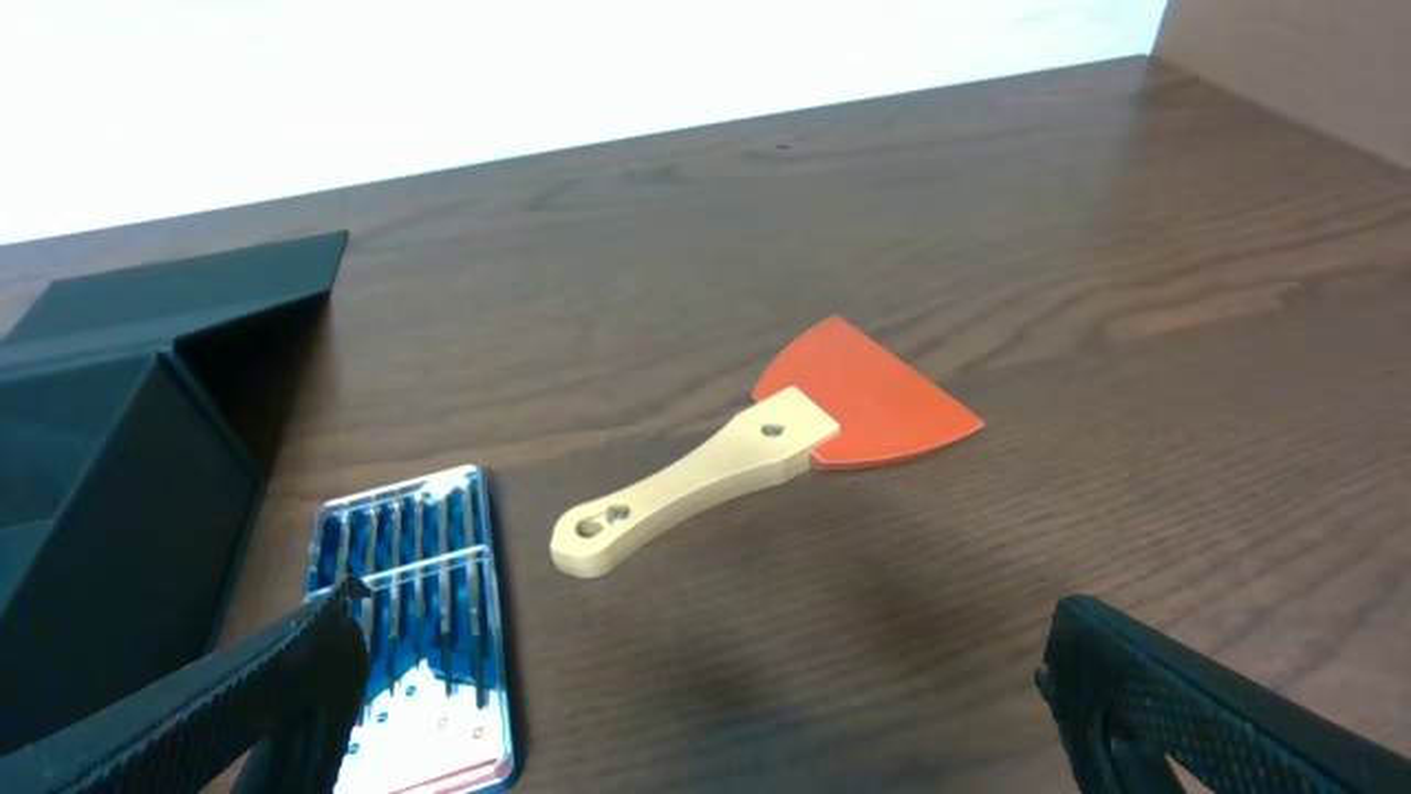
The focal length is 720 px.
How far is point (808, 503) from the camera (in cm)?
29.6
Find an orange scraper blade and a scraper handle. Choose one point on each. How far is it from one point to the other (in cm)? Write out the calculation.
Orange scraper blade: at (898, 417), depth ≈ 31.3 cm
Scraper handle: at (752, 455), depth ≈ 30.2 cm
Gap across the image ≈ 6.6 cm
Depth gap = 31.3 - 30.2 = 1.1 cm
Distance = √(gap across the image² + depth gap²) = √(6.6² + 1.1²) = 6.7 cm
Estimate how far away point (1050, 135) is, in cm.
52.6
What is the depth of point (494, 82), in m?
0.535
